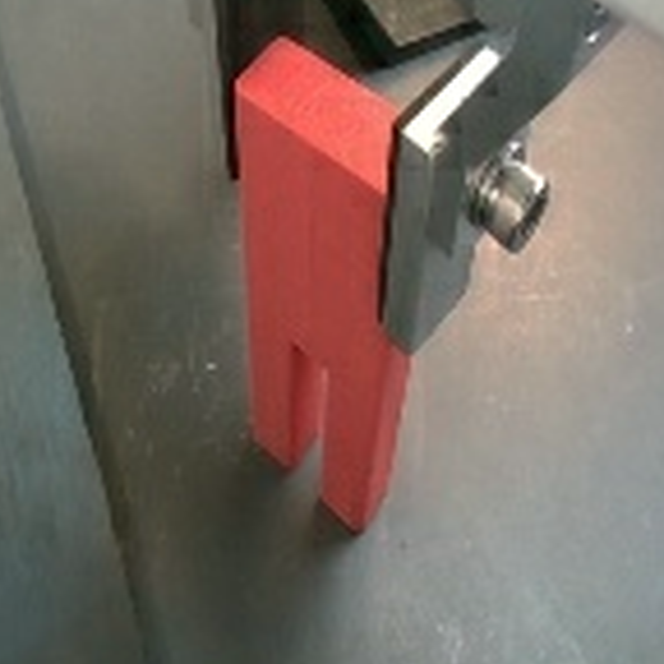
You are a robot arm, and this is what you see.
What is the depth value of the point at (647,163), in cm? 28.0
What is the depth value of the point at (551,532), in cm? 21.1
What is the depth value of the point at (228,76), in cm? 14.3
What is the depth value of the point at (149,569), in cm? 19.7
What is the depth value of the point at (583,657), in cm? 19.5
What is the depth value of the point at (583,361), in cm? 23.8
